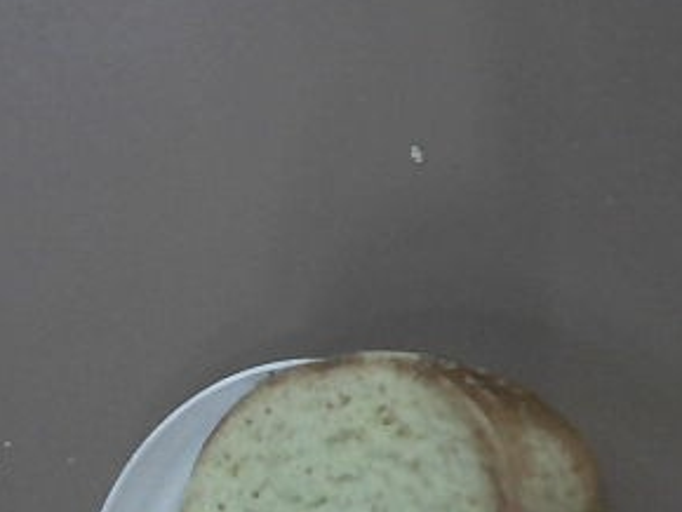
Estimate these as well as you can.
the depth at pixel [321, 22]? 367 mm
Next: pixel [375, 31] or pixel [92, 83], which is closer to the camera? Pixel [375, 31]
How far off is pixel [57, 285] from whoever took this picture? 431 mm
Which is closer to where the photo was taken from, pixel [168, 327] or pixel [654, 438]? Pixel [654, 438]
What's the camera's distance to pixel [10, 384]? 442 mm
